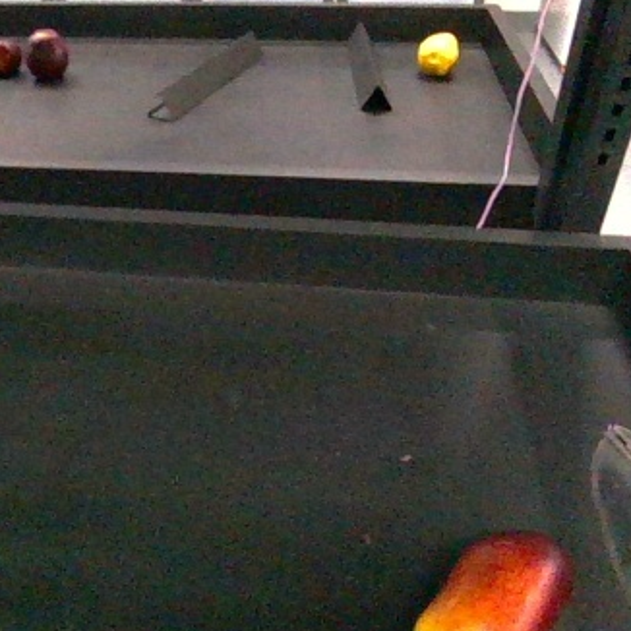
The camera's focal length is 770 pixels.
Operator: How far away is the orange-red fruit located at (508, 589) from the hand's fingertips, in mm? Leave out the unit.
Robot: 425
